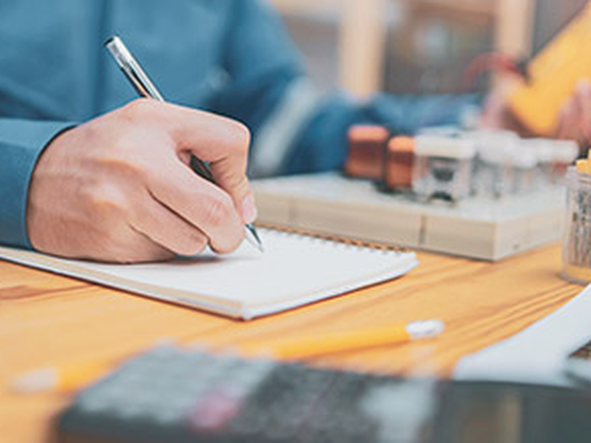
### what depth is the spiral notebook at
Measure in inches.
From where the picture was taken, the spiral notebook is about 21.1 inches away.

### What's the 3D distance the silver pen at (x=154, y=94) to the spiral notebook at (x=237, y=274)? Measure in inches.
Measured in 3D, the distance from the silver pen at (x=154, y=94) to the spiral notebook at (x=237, y=274) is 4.2 inches.

